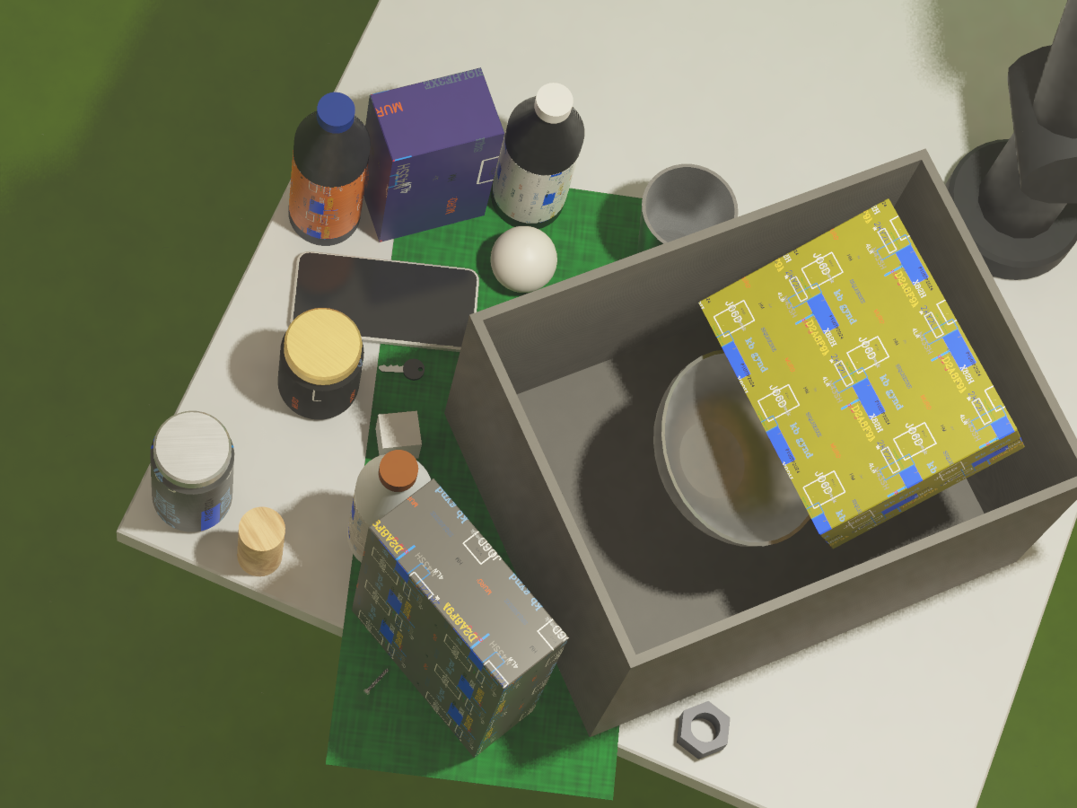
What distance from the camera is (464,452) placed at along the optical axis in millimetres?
2255

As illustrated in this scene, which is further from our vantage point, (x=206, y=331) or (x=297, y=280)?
(x=206, y=331)

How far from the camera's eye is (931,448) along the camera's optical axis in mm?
2035

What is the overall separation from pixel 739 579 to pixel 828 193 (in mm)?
337

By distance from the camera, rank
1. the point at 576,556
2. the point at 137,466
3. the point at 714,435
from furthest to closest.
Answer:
the point at 137,466
the point at 714,435
the point at 576,556

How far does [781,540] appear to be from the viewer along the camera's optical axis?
2.132 meters

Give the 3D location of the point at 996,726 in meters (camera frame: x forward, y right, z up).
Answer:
(2.238, 0.379, -0.267)

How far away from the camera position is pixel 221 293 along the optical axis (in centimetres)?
298.1

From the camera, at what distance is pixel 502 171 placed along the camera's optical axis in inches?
89.71

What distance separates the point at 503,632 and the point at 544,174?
440 mm

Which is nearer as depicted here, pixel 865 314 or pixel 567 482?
pixel 865 314

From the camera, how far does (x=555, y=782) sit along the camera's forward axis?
2.176m

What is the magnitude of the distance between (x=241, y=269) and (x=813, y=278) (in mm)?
1055

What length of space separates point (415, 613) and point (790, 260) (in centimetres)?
39.8

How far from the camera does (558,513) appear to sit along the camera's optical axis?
2.028 metres

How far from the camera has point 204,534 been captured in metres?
2.213

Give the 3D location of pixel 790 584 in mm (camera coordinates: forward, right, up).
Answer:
(2255, 210, -151)
